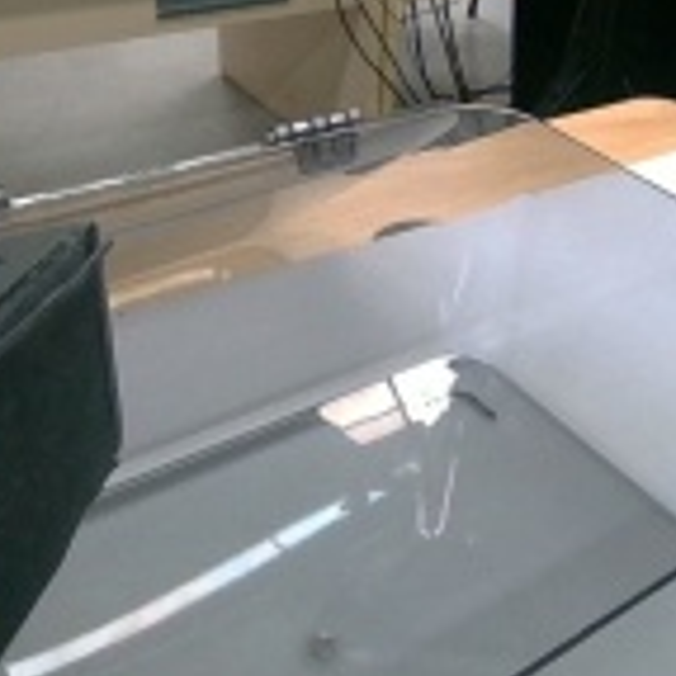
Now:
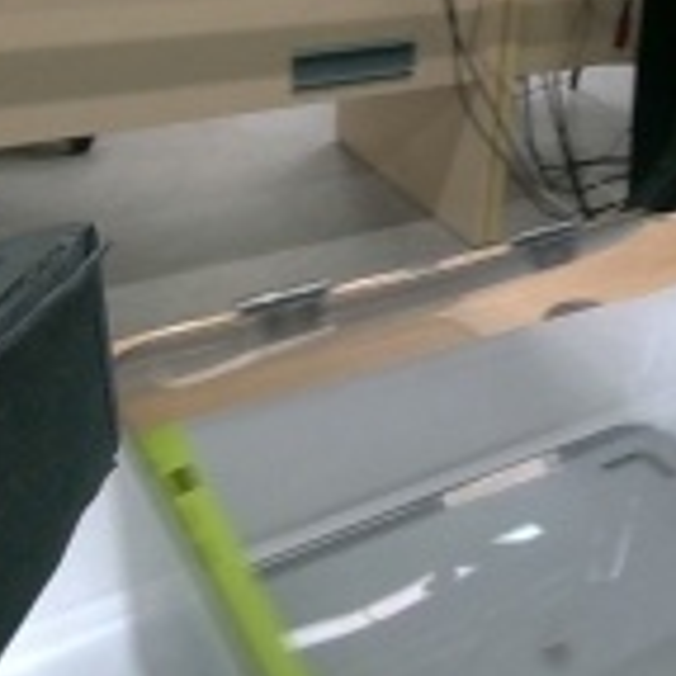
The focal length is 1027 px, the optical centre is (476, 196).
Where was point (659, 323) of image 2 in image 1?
[482, 238]
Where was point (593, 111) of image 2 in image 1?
[490, 38]
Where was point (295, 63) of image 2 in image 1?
out of view
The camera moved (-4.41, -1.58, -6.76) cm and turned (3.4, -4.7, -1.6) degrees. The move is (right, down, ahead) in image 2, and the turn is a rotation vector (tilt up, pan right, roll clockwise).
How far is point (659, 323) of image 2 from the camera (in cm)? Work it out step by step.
In image 1: (482, 238)
Lens distortion: small
With the camera's turn undone = (482, 238) rotated by (-3.4, 4.7, 1.6) degrees = (565, 301)
Shift in x = 565 − 659 = -94 px
Pixels from centre = 565 − 476 = 89 px
Depth = (focal length × move right − pixels from centre × move ahead) / shift = (1027 × (-4.41) − 89 × (-6.76)) / (-94) = (-4529.07 − (-601.64)) / (-94) = -3927.43 / (-94) = 41.8 cm
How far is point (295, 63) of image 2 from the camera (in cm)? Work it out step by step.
In image 1: out of view, so can't triangulate
Depth by eye ≈ 155.9 cm
